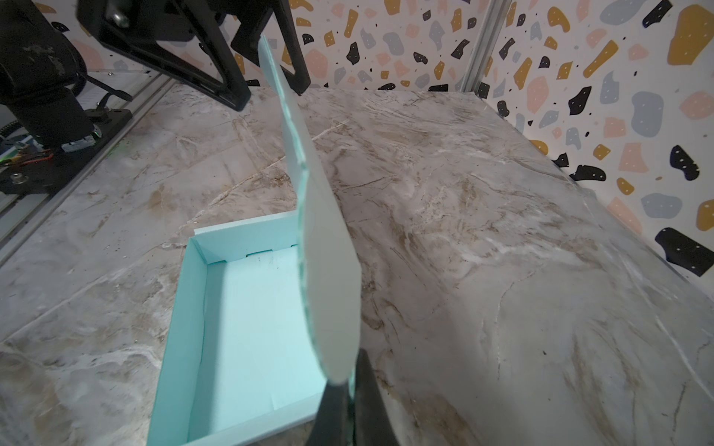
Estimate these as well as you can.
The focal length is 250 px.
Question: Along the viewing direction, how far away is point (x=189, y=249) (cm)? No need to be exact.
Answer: approx. 22 cm

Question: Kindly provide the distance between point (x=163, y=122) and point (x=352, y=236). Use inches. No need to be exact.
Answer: approx. 15 in

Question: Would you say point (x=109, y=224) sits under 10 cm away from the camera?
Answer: no

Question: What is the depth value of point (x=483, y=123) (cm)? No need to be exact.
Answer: approx. 52 cm

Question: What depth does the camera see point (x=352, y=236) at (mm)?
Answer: approx. 287 mm

